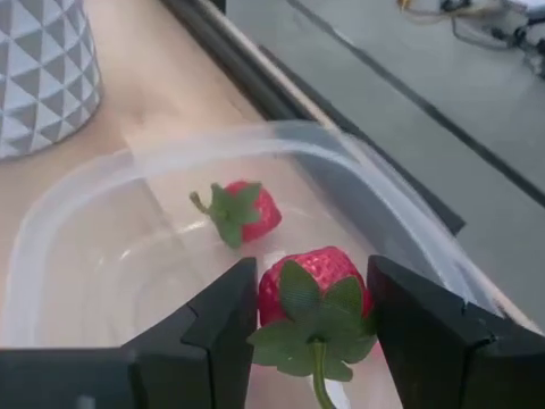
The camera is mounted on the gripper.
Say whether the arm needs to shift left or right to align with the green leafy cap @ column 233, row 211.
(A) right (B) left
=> B
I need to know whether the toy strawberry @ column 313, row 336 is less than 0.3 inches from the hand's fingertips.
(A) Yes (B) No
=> B
